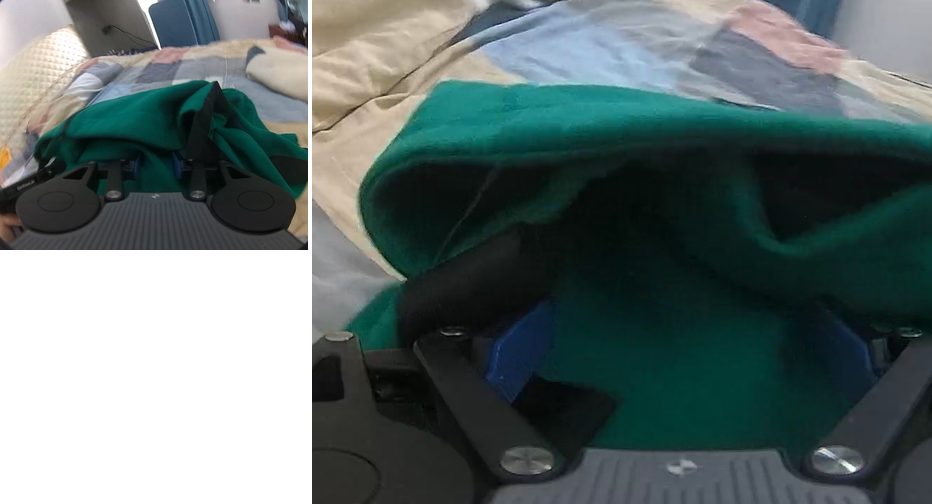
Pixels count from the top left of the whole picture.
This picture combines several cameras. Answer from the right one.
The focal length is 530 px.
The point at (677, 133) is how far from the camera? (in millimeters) 106 millimeters
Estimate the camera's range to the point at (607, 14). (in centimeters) 61.2 centimeters
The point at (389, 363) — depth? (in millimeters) 94 millimeters
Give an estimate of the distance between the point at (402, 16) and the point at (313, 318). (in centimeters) 28.0 centimeters
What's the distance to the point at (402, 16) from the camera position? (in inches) 15.1 inches
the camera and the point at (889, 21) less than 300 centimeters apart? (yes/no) yes
